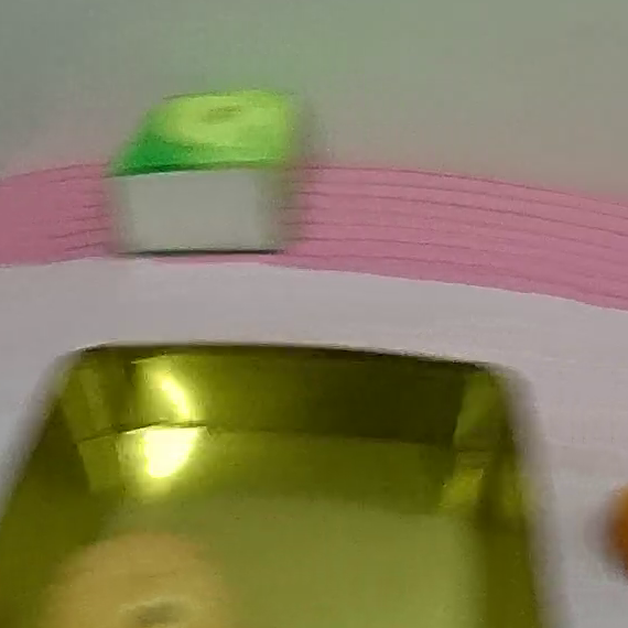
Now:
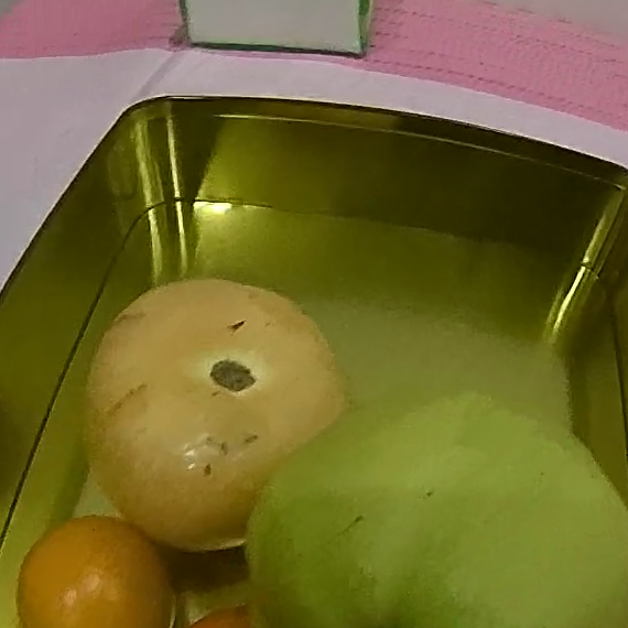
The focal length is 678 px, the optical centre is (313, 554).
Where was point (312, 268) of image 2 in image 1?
[235, 485]
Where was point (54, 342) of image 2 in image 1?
[27, 572]
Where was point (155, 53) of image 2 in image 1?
[98, 263]
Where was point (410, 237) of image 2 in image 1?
[318, 445]
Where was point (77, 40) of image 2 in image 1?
[30, 245]
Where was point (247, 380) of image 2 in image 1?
[176, 619]
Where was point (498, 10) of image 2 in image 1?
[408, 176]
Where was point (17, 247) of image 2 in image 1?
out of view
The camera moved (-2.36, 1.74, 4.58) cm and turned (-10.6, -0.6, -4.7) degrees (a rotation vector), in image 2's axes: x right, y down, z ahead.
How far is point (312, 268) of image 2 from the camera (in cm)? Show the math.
In image 1: (235, 485)
Lens distortion: too large to triangulate
Estimated depth ≈ 21.3 cm
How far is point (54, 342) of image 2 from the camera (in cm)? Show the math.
In image 1: (27, 572)
Lens distortion: too large to triangulate
Estimated depth ≈ 17.7 cm
